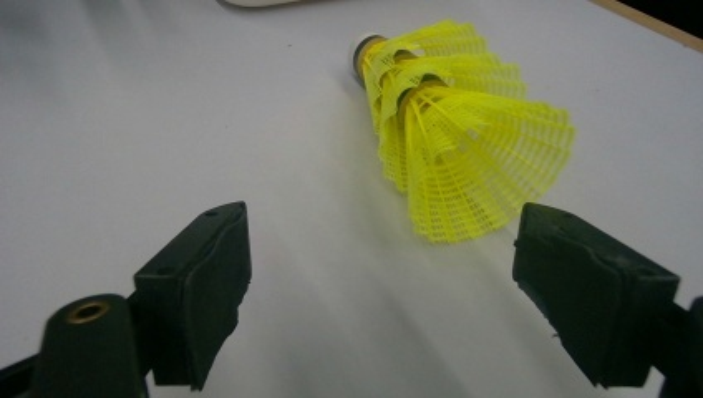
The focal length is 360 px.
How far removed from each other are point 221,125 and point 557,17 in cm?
30.0

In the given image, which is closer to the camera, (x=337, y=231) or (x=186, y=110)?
(x=337, y=231)

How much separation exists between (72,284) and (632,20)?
452 millimetres

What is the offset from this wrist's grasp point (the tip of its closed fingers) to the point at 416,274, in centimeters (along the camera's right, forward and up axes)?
(1.7, 2.8, -2.3)

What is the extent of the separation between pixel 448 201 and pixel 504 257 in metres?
0.03

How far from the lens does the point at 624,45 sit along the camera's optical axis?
288 millimetres

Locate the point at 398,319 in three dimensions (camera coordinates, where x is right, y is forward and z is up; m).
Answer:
(0.017, 0.129, -0.043)

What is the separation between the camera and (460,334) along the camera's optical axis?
5.02 inches

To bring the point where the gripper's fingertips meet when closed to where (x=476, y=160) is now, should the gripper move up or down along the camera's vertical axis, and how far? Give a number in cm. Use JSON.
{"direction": "up", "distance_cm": 2.3}

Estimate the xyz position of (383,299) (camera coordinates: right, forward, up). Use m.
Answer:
(0.012, 0.133, -0.037)

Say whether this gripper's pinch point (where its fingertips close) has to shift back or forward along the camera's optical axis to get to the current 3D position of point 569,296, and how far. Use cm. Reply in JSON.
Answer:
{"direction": "back", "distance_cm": 3.6}

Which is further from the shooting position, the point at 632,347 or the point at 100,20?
the point at 100,20

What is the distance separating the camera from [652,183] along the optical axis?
0.19 metres

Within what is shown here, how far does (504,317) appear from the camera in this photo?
13.3 centimetres

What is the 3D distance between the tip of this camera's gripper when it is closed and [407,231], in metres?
0.04

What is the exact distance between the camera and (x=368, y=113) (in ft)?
0.66

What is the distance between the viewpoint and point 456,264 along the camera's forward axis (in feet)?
0.48

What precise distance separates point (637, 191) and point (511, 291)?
10.1 centimetres

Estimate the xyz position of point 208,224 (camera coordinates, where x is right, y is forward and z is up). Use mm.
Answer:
(-32, 80, -6)

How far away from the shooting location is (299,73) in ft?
0.72

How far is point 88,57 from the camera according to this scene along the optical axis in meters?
0.21

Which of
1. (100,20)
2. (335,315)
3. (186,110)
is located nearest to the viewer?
(335,315)

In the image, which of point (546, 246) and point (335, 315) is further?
point (335, 315)

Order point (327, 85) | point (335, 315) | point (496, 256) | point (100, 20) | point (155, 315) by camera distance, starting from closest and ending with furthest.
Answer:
1. point (155, 315)
2. point (335, 315)
3. point (496, 256)
4. point (327, 85)
5. point (100, 20)

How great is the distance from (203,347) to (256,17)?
0.25 meters

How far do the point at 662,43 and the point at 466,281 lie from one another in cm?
30.7

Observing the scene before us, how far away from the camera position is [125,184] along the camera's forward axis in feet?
0.51
